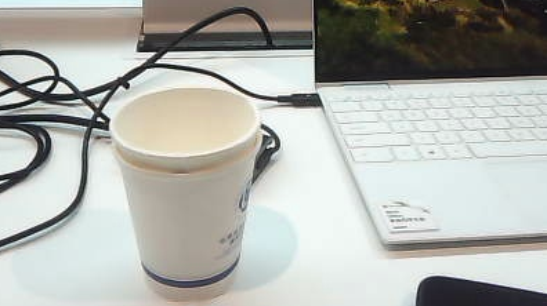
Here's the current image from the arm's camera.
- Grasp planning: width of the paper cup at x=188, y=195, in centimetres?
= 6.4
